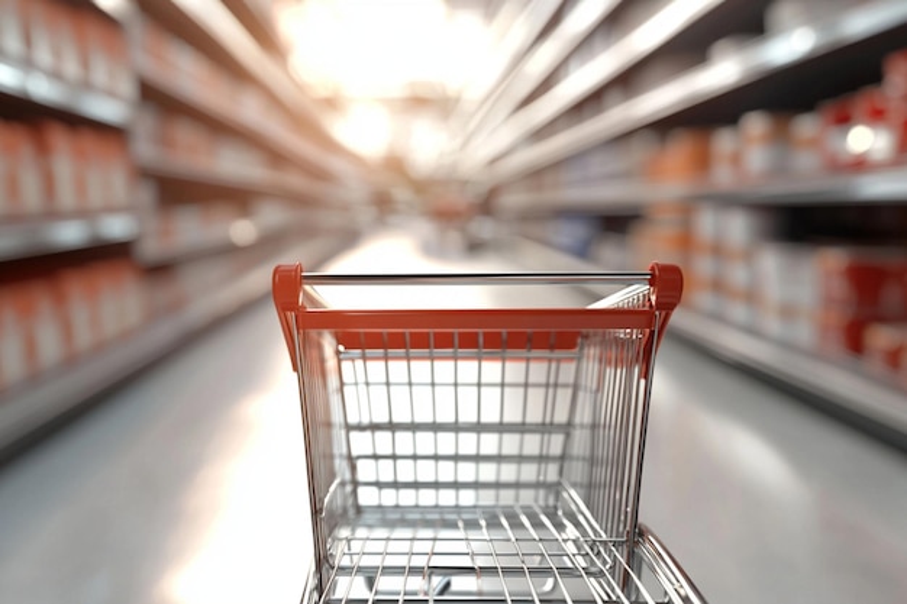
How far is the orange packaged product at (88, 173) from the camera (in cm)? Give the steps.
Endpoints: (86, 127), (93, 209)
Actual size: about 31.3 cm
Apparent size = sqrt((93 - 86)^2 + (209 - 127)^2) = 82 px
Focal length: about 750 px
Depth = focal length * actual size / apparent size = 750 * 31.3 / 82 = 286.3 cm
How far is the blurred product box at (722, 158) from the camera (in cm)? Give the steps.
Endpoints: (724, 126), (724, 184)
Actual size: about 24.4 cm
Apparent size = 184 - 126 = 58 px
Depth = focal length * actual size / apparent size = 750 * 24.4 / 58 = 315.5 cm
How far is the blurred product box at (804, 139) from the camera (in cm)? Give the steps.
Endpoints: (804, 112), (807, 173)
Actual size: about 20.8 cm
Apparent size = sqrt((807 - 804)^2 + (173 - 112)^2) = 61 px
Depth = focal length * actual size / apparent size = 750 * 20.8 / 61 = 255.7 cm
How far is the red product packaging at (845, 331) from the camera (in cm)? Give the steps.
Endpoints: (818, 320), (872, 320)
Actual size: about 16.9 cm
Apparent size = 872 - 818 = 54 px
Depth = focal length * actual size / apparent size = 750 * 16.9 / 54 = 234.7 cm
